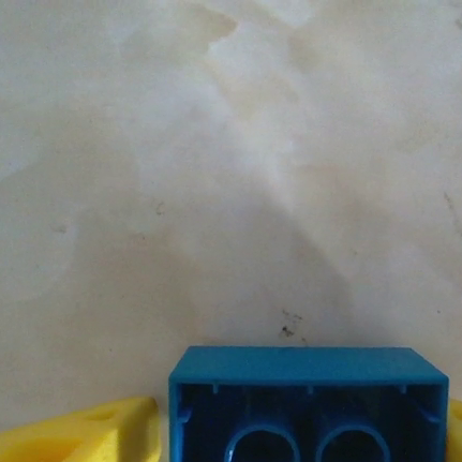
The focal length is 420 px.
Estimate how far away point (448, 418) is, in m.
0.078
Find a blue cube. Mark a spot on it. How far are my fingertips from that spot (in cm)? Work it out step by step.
Where the fingertips would meet: at (283, 414), depth ≈ 9.4 cm
Blue cube: at (283, 431), depth ≈ 7.2 cm
Ahead = object depth - fingertip depth = 7.2 - 9.4 = -2.2 cm
Right of the fingertips ≈ 0.0 cm
Down from the fingertips ≈ -0.5 cm
Distance = √(ahead² + right² + down²) = √((-2.2)² + 0.0² + (-0.5)²) = 2.3 cm
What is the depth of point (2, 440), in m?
0.069
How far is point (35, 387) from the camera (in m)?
0.092
